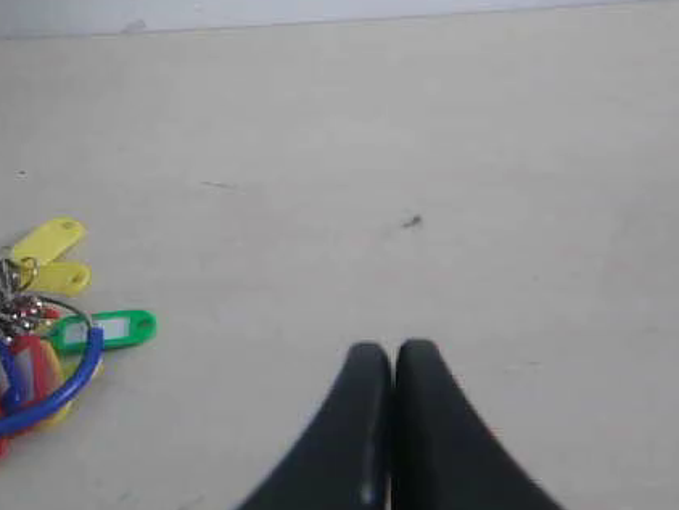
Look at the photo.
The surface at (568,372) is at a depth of 34.2 cm.
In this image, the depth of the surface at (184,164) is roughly 50.6 cm.
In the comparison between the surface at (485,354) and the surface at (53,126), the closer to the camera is the surface at (485,354).
